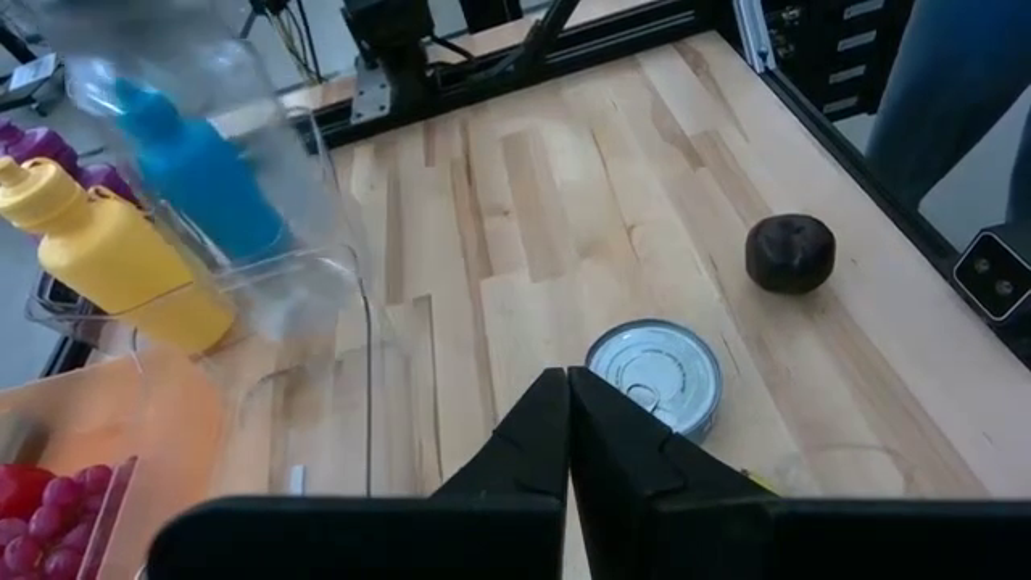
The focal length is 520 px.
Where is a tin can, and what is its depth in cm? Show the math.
Pixel: (653, 360)
Edge pixels: (612, 329), (716, 405)
Apparent size = √((716 − 612)² + (405 − 329)²) = 129 px
Physical size ≈ 8.1 cm
Depth = focal length × physical size / apparent size = 520 × 8.1 / 129 = 32.7 cm
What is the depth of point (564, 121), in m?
0.56
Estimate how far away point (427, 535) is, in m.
0.04
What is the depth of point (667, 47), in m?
0.60
